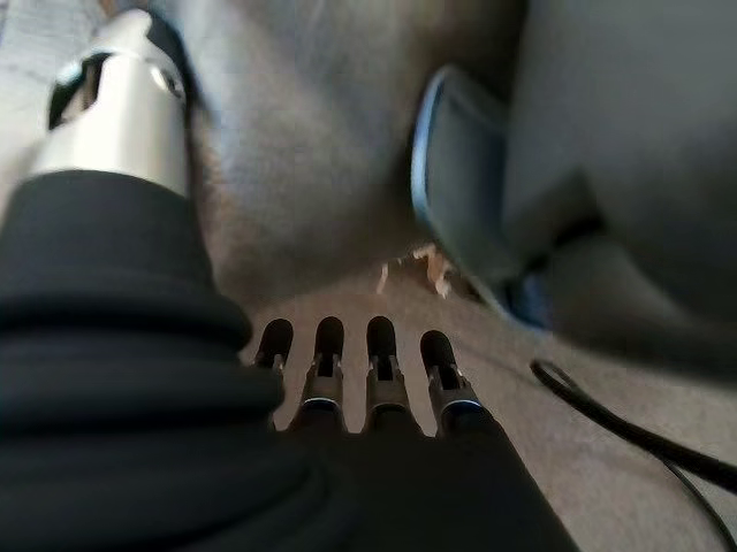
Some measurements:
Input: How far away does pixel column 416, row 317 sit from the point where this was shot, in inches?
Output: About 15.8 in.
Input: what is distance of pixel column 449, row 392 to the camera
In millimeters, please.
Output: Somewhere near 118 mm.
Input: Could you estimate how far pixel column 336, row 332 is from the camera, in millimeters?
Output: Roughly 158 mm from the viewpoint.
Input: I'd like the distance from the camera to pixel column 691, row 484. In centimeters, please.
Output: Pixel column 691, row 484 sits about 31.1 cm away.
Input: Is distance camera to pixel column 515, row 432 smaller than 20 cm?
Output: No
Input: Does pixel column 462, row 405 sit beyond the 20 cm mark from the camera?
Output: No
